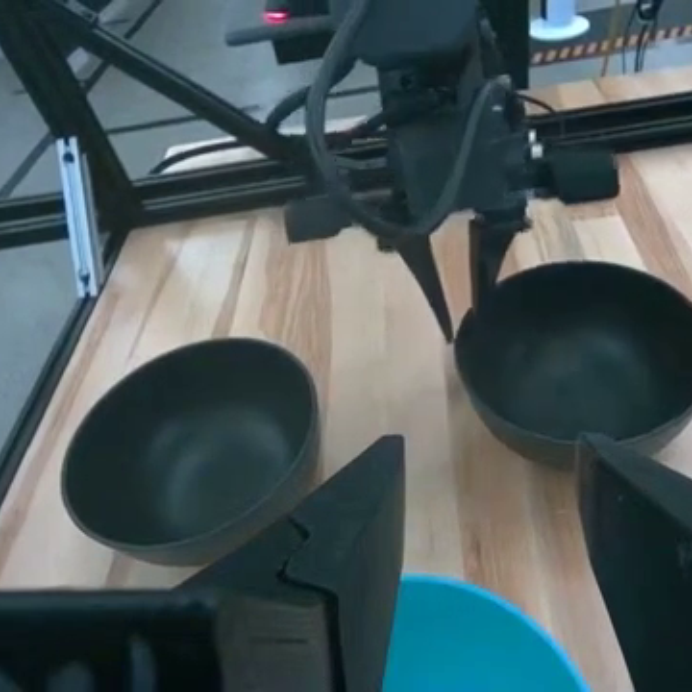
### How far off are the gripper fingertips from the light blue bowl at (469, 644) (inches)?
6.8 inches

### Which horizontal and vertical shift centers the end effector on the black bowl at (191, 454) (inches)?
Left by 6.6 inches, then down by 6.0 inches

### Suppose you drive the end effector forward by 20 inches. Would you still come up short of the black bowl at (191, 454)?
No

